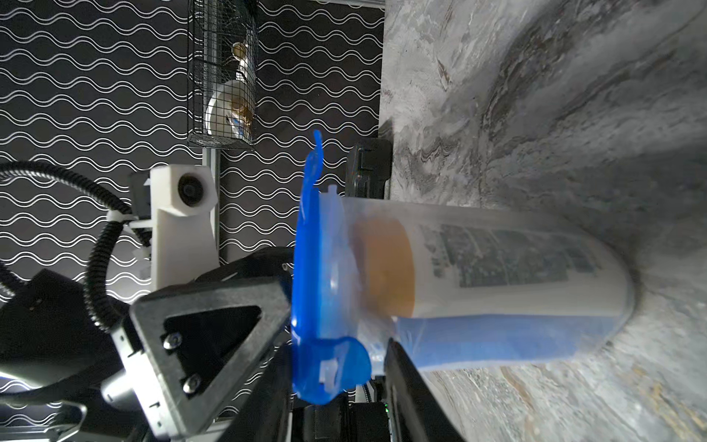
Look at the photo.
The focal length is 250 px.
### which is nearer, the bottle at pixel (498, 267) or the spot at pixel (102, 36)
the bottle at pixel (498, 267)

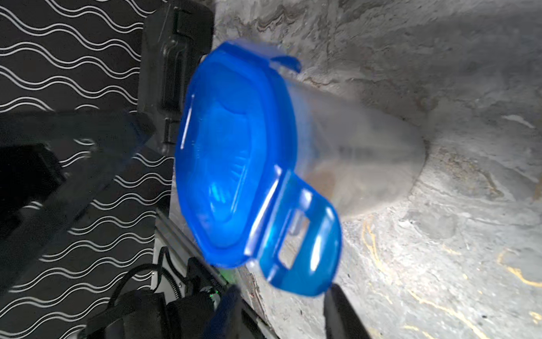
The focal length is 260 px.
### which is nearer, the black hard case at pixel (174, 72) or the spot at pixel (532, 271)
the spot at pixel (532, 271)

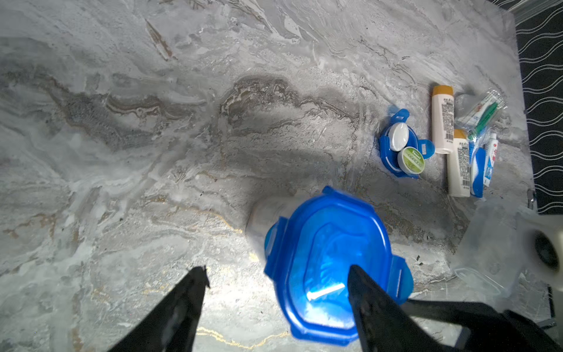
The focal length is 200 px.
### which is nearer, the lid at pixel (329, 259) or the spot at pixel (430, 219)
the lid at pixel (329, 259)

